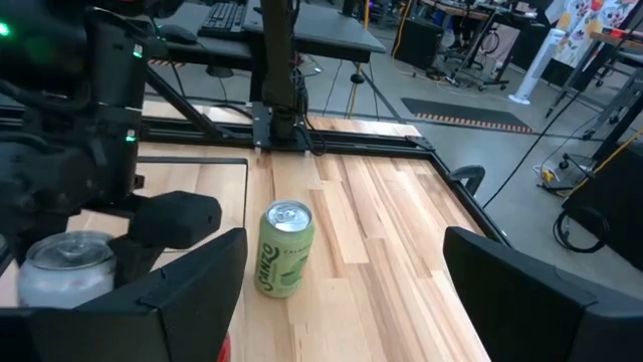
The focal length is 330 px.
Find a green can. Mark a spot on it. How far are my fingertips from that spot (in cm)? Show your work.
Where the fingertips would meet: pixel (351, 239), depth ≈ 10.9 cm
Green can: pixel (286, 230), depth ≈ 35.7 cm
Forward = object depth - fingertip depth = 35.7 - 10.9 = 24.8 cm
Right of the fingertips ≈ -4.6 cm
Down from the fingertips ≈ 3.3 cm
Distance = sqrt(forward^2 + right^2 + down^2) = sqrt(24.8^2 + (-4.6)^2 + 3.3^2) = 25.4 cm
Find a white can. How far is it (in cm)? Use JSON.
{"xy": [65, 277], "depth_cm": 22.2}
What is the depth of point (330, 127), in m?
0.83
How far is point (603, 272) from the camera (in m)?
1.87
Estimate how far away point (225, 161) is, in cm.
63.9
